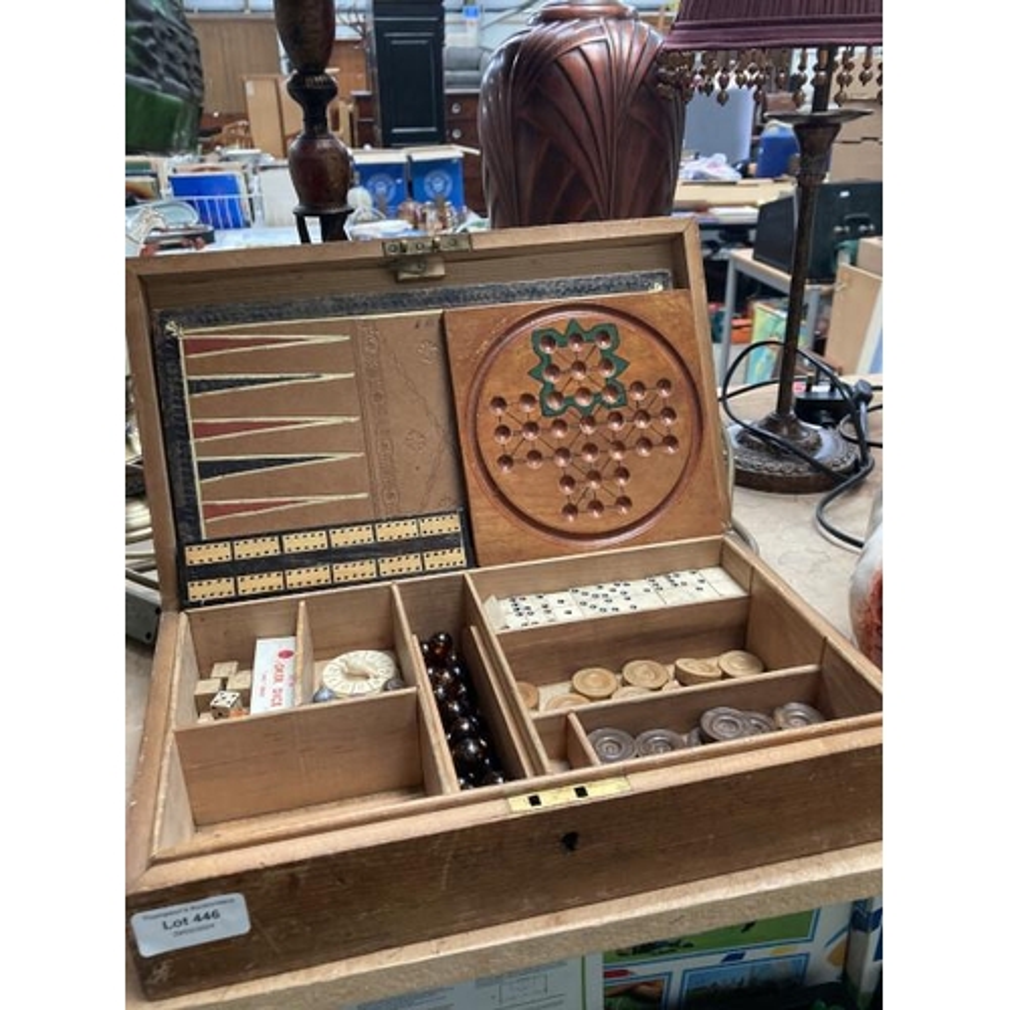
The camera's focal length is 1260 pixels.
The vector from the open box lid near (421, 405) to the brass latch near (568, 794) has a length of 29.0 cm.
Based on the photo, the length of the brass latch near (568, 794) is estimated at 5.8 cm.
Based on the photo, the length of the open box lid is estimated at 35.8 cm.
Of the small white box near (273, 675) and the brass latch near (568, 794), the one farther from the camera is the small white box.
The span of the small white box near (273, 675) from edge to edge is 2.4 cm.
The picture puts the open box lid at a depth of 79.4 cm.
